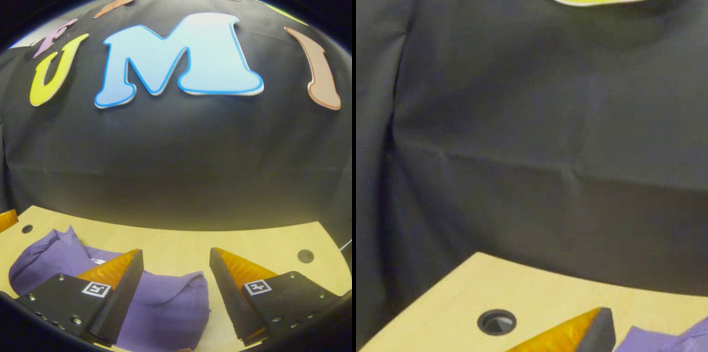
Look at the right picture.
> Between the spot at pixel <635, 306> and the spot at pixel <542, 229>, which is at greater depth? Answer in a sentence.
The more distant is the spot at pixel <542, 229>.
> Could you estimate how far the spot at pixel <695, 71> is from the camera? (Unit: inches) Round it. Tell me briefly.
12 inches or so.
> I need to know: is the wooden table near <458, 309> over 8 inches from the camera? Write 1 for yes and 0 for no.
1
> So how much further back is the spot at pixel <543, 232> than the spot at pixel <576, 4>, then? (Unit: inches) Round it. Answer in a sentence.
The spot at pixel <543, 232> is farther by 5 inches.
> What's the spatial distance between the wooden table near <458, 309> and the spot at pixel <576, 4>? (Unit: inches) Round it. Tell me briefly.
Roughly 22 inches in a straight line.
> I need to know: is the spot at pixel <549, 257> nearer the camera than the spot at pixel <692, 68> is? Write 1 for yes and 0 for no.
0
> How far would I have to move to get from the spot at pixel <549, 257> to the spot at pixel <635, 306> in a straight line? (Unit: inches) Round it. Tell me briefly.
Looks like 8 inches.
